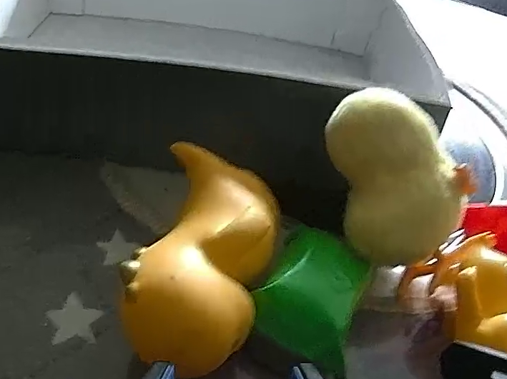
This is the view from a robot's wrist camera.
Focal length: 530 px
Which side of the image centre has room free of the plush chick, left or right?
Answer:
Left
Which of the green block @ (310, 295) or the large yellow rubber duck @ (204, 273) would come nearer the other if slid rightward in the camera's view?
Answer:
The large yellow rubber duck
In a NumPy image array indexed as img[row, col] with row 0 at the top, is the row index of the plush chick larger than that of the green block @ (310, 295)?
Answer:
No
From the viewpoint of someone standing in front of the camera but facing toward the lens, on which side, right or left, does the plush chick sit relative to the large yellow rubber duck @ (204, 273)?
Answer:
Left
